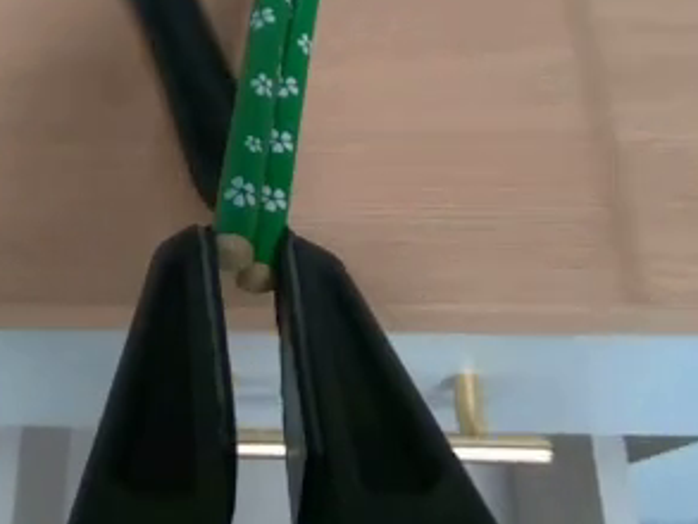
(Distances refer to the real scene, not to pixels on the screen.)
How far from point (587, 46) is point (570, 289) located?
7.6cm

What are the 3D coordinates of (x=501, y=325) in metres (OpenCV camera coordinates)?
(0.034, 0.015, 0.193)

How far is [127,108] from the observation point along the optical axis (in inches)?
8.17

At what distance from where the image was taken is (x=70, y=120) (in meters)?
0.204

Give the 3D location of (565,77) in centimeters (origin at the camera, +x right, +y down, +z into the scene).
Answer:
(5.7, -5.0, 22.7)

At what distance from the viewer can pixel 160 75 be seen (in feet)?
0.684

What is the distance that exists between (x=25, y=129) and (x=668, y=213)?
0.549 ft

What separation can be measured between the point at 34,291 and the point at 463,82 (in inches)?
5.06

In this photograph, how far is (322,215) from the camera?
19.9 cm

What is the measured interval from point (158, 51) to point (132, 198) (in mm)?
43

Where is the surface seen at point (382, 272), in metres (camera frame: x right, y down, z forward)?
(0.007, 0.003, 0.195)

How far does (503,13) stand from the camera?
0.237 m

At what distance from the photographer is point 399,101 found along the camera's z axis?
21.9 cm

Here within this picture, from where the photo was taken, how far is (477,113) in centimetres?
21.9

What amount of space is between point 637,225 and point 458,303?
0.164 feet

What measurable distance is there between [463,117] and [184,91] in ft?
0.245

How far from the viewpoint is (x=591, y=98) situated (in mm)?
225

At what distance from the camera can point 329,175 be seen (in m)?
0.206
